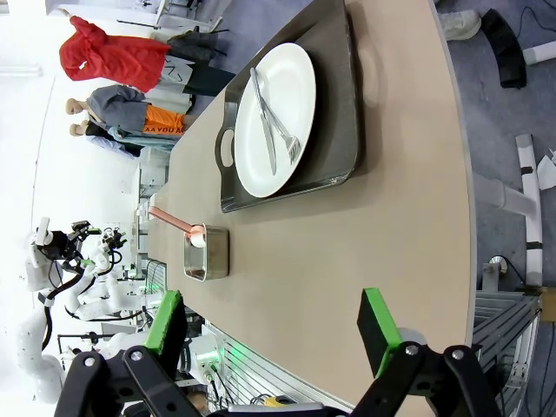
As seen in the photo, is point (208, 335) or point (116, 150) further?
point (116, 150)

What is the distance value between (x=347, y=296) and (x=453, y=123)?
227 millimetres

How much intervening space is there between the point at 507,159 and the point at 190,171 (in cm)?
110.4

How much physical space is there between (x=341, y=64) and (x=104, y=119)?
313.7 cm

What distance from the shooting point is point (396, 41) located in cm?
30.5

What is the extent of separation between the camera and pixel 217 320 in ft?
2.334

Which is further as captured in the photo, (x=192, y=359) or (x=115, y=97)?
(x=115, y=97)

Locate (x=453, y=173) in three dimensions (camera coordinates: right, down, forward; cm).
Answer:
(15.7, -3.7, 25.2)

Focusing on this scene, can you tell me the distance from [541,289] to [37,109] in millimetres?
5794

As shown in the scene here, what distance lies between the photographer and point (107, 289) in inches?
78.85

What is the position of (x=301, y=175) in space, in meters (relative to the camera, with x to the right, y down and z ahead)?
(0.032, -0.055, 0.450)

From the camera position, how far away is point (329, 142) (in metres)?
0.401

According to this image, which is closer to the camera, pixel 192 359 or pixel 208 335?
pixel 192 359

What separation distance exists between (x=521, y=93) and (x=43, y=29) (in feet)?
15.540

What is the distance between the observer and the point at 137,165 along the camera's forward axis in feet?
14.006

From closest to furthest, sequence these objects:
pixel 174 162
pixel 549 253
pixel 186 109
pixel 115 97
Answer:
pixel 549 253 < pixel 174 162 < pixel 115 97 < pixel 186 109

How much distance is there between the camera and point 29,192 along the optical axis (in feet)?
12.251

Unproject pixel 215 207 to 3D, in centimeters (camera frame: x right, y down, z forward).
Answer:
(-15.5, -1.7, 75.4)

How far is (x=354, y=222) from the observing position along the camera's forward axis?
358mm

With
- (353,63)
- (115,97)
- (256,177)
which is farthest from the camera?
(115,97)

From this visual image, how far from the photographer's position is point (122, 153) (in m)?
3.694

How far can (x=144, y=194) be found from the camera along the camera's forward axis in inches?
166.57

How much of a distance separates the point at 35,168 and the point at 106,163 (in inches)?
48.02
